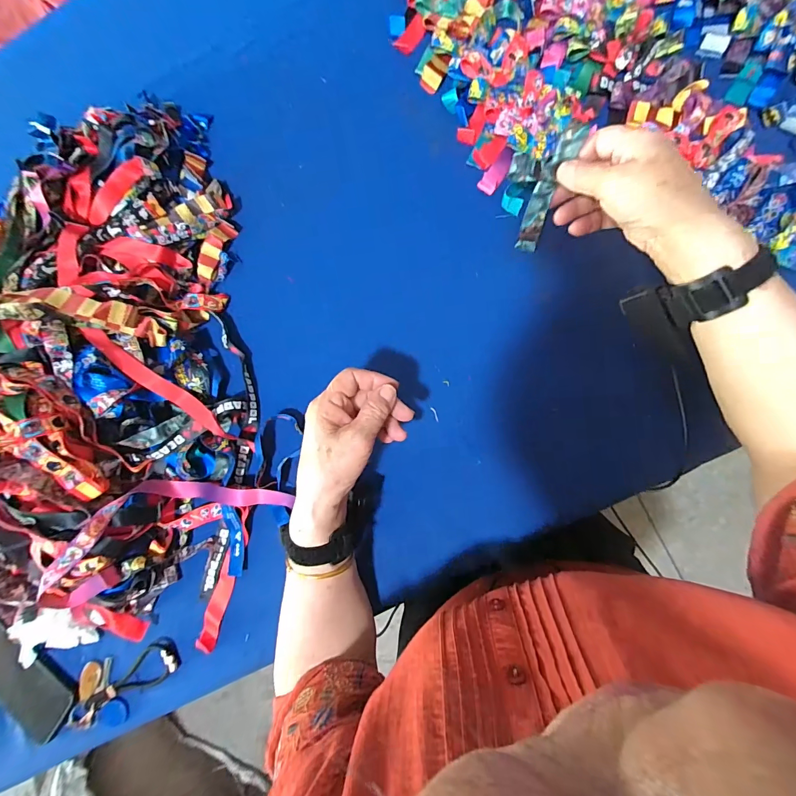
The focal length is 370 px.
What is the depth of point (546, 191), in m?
0.357
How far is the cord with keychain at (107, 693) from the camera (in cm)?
45.1
